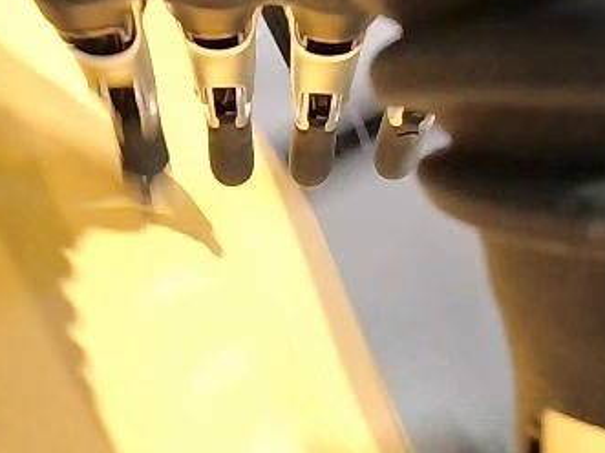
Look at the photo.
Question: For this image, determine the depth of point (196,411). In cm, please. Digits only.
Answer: 15.6

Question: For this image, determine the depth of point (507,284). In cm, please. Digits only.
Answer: 6.3

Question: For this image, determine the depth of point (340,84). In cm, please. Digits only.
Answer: 13.3

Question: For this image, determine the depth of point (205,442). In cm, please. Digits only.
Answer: 15.3

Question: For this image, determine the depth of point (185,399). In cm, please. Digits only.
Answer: 15.5

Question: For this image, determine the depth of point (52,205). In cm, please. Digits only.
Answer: 15.2

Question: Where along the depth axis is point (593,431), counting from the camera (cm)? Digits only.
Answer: 6.1

